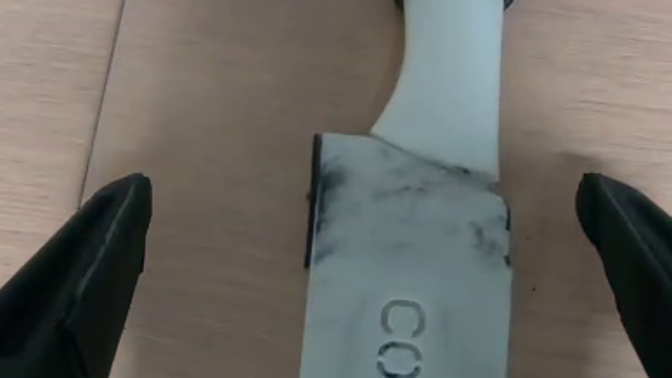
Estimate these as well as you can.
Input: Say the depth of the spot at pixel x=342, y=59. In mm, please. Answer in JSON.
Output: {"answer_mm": 151}
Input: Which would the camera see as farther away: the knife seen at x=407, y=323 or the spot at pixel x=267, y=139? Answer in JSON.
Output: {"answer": "spot at pixel x=267, y=139"}
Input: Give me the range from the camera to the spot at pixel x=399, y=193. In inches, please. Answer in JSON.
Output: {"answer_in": 4.9}
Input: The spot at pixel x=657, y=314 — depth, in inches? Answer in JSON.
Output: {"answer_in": 3.8}
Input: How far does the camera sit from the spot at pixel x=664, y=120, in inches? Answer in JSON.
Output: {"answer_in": 5.8}
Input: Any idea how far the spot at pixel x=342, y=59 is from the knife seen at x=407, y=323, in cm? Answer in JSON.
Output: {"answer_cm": 7.2}
